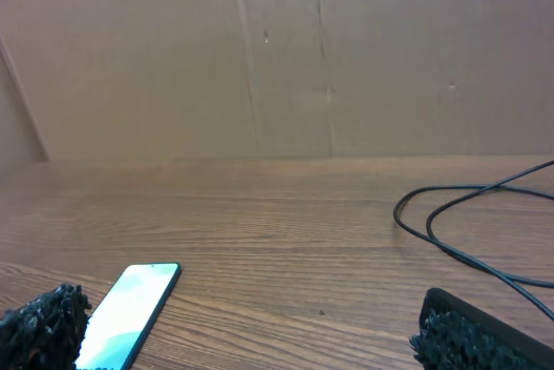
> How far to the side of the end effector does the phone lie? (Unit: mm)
139 left
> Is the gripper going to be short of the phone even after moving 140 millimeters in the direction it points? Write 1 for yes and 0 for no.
1
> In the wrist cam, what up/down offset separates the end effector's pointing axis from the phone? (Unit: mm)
205 down
